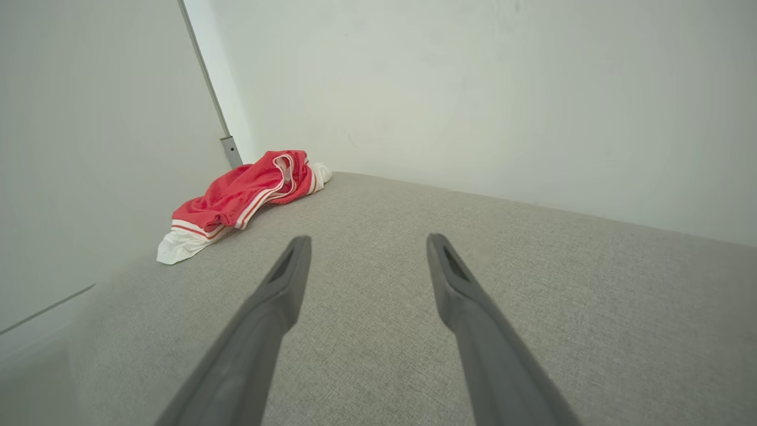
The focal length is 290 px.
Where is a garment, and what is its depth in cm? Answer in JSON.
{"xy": [243, 197], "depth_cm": 44.8}
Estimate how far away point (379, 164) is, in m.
0.730
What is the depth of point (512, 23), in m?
0.428
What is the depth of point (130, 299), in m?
0.339
